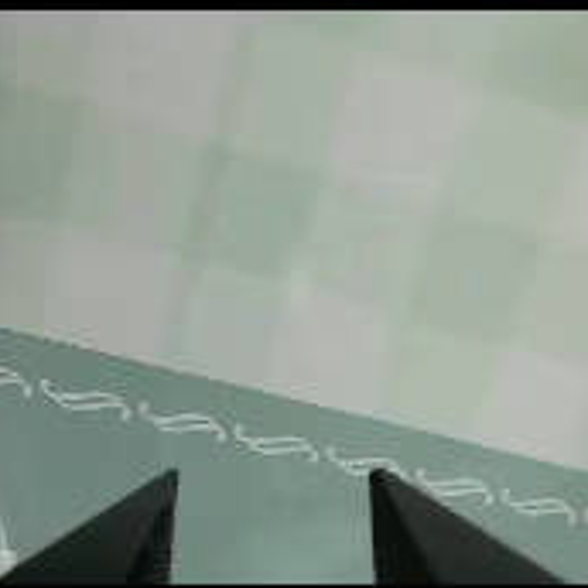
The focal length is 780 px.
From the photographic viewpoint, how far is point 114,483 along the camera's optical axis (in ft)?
0.967

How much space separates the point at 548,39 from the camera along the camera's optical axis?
26.2 centimetres

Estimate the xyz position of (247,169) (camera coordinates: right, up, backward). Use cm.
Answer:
(-1.6, 4.2, -26.6)

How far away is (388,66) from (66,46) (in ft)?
0.335

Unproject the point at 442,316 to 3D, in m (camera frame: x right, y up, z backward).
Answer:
(0.054, -0.008, -0.288)

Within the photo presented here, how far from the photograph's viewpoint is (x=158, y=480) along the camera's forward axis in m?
0.181

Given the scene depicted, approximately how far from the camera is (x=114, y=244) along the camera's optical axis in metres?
0.269

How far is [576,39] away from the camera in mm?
263

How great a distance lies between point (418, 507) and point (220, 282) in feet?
0.434

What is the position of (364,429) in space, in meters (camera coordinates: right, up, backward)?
(0.027, -0.052, -0.299)

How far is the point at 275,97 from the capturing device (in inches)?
10.22

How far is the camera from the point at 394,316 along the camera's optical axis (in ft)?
0.940

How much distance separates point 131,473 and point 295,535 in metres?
0.070

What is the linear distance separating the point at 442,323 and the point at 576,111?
8.4 cm

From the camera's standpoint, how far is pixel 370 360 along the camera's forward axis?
291 mm

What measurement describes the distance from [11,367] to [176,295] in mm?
65

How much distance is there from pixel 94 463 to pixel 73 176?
108mm

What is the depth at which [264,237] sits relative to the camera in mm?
274
